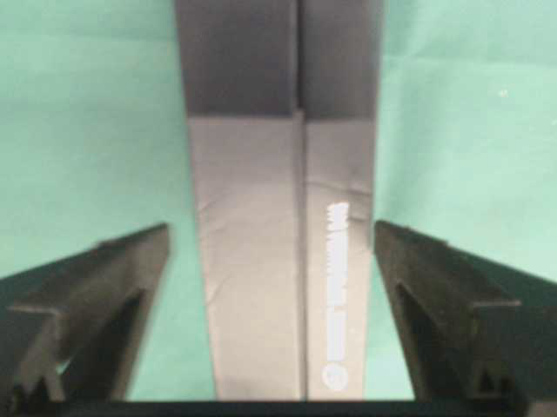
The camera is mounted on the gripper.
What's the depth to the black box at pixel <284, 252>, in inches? 6.9 in.
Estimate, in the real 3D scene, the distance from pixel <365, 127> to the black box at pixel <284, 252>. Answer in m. It's about 0.046 m.
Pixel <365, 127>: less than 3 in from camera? no
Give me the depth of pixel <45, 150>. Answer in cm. Somewhere near 25.9 cm.
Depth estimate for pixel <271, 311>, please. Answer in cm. It's 18.5 cm away.
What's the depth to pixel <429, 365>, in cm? It's 12.4 cm away.
